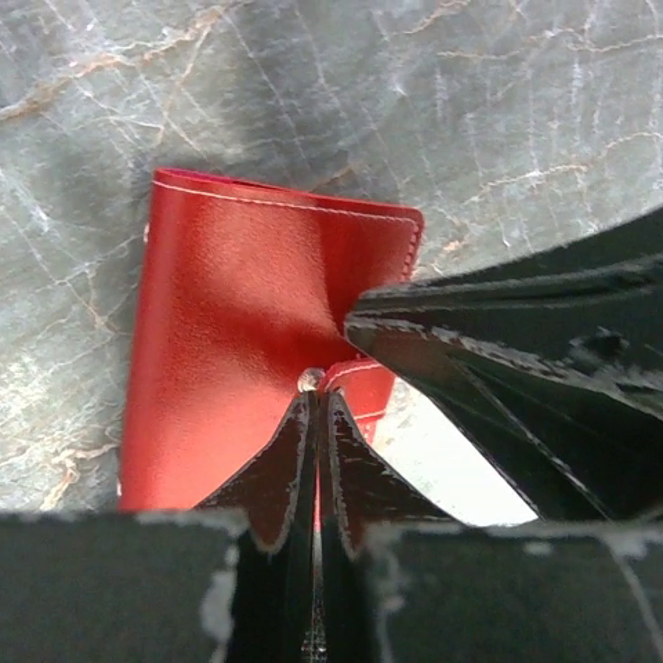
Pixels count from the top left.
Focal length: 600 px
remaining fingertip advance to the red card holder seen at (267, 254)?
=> 3.0 centimeters from the fingertips.
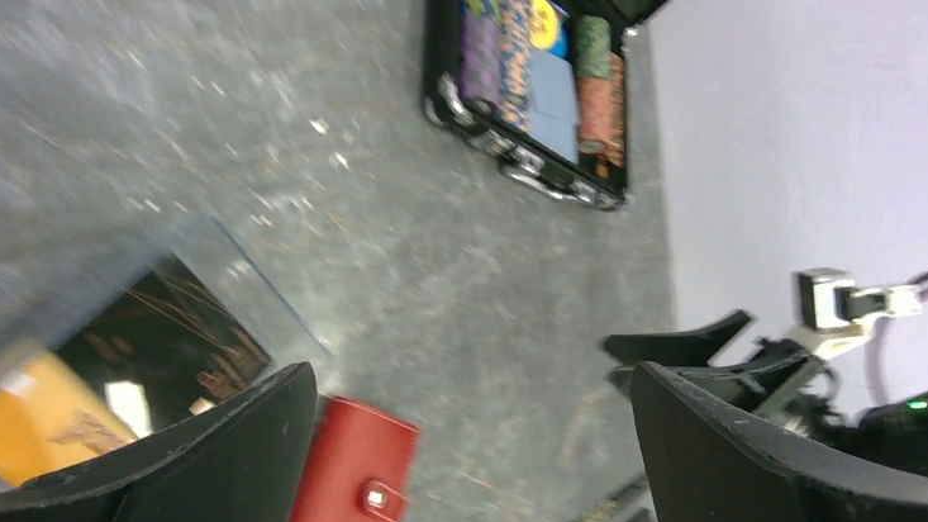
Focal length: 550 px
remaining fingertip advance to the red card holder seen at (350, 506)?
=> 3.6 centimeters from the fingertips.
